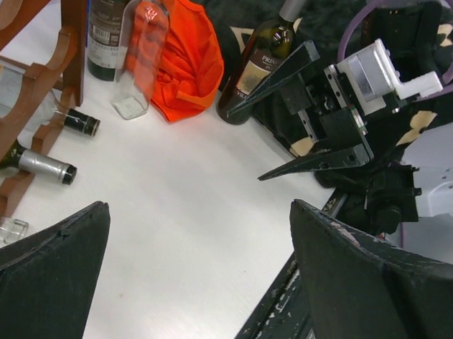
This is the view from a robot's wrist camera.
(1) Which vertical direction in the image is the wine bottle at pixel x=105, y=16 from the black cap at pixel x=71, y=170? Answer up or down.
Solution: up
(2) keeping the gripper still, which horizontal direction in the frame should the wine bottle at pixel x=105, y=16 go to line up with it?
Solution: right
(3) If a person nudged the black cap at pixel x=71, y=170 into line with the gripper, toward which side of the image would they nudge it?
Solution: right
